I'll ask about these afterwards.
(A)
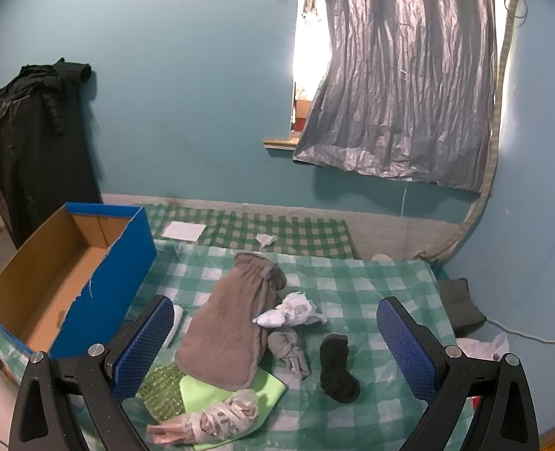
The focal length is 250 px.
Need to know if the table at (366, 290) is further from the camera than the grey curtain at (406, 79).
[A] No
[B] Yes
A

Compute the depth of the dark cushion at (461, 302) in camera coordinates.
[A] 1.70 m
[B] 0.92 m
B

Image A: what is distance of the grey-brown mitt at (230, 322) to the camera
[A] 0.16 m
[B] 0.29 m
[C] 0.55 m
B

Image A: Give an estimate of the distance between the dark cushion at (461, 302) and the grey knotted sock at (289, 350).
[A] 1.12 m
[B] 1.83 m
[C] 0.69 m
A

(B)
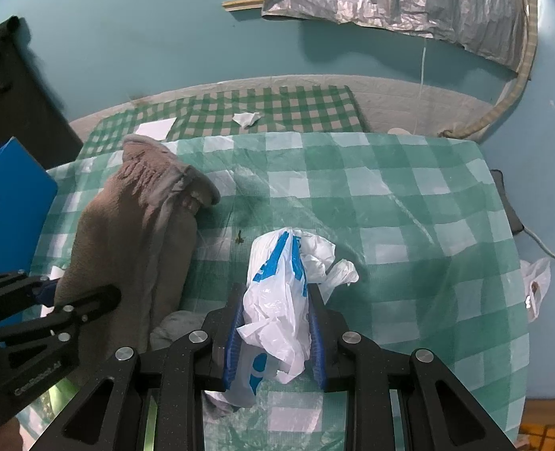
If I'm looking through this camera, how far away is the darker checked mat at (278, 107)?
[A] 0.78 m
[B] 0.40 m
A

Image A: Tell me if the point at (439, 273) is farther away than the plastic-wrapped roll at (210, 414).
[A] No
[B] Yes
B

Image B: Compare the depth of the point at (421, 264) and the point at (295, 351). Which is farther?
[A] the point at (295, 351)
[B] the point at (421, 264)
B

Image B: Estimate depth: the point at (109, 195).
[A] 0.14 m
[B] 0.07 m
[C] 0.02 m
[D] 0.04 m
A

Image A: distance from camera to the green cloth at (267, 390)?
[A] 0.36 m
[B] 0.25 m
B

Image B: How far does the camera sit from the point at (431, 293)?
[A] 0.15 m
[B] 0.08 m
A

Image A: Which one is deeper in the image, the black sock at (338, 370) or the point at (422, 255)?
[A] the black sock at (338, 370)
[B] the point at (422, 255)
B

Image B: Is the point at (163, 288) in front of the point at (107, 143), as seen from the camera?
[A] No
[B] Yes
B

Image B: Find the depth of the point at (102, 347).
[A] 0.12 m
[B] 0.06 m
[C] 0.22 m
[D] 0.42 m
A

